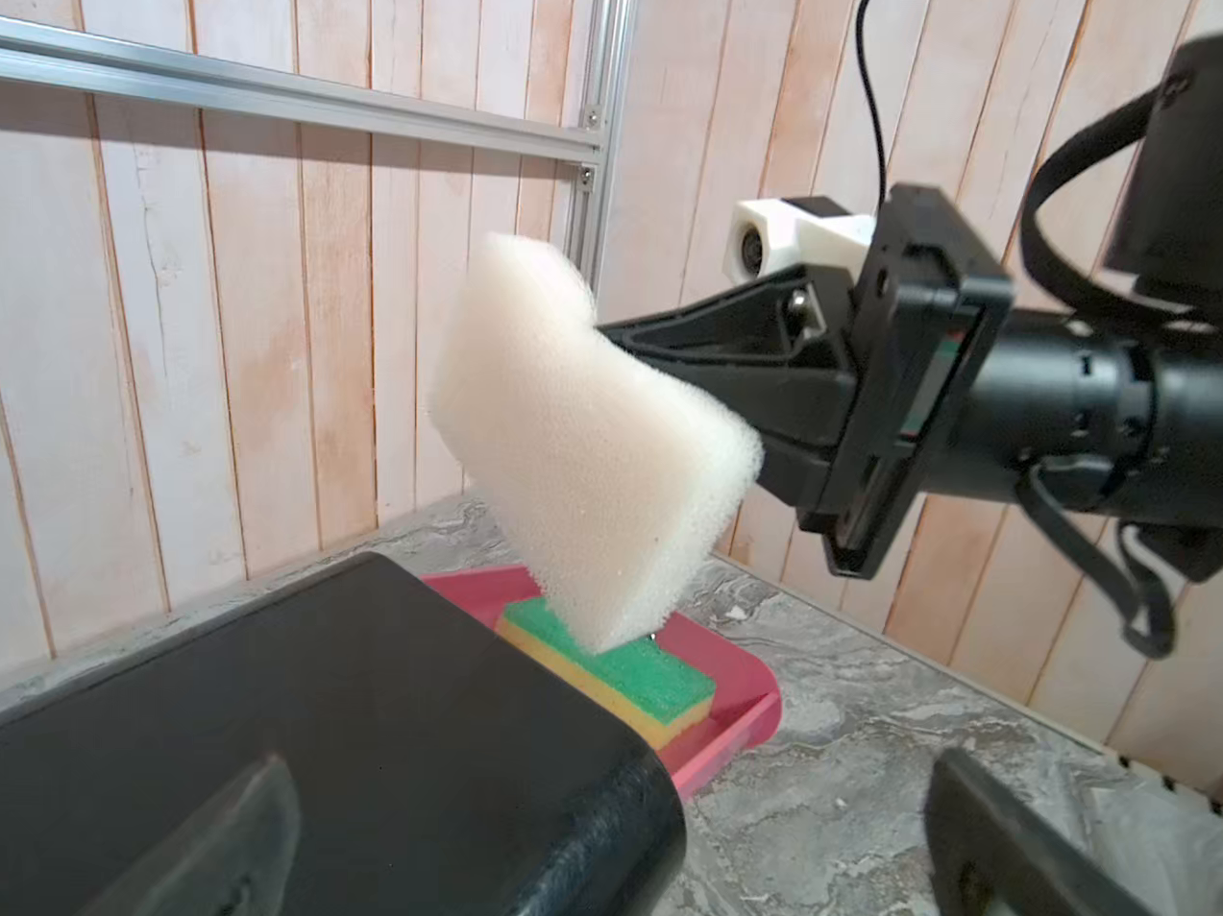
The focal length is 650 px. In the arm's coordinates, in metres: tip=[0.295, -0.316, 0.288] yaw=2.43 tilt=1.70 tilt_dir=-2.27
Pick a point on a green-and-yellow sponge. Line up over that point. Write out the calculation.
Green-and-yellow sponge: pixel (658, 693)
Going straight down, the gripper lands: below the picture
Error right in the picture ≈ 0.041 m
Error up in the picture ≈ 0.193 m
Picture right, in the arm's axes = (cos(yaw), sin(yaw)) = (cos(2.43), sin(2.43)) = (-0.757, 0.653)
Picture up, in the arm's axes = (-sin(yaw), cos(yaw)) = (-0.653, -0.757)
Move = error right × picture right + error up × picture up = 0.041 × (-0.757, 0.653) + 0.193 × (-0.653, -0.757) = (-0.157, -0.119) m
Goal = tip + move = (0.295, -0.316) + (-0.157, -0.119) = (0.138, -0.435) m
Length of the move = √((-0.157)² + (-0.119)²) = 0.197 m
Already lined up (within 0.02 m)? 0.197 ≥ 0.02, so no
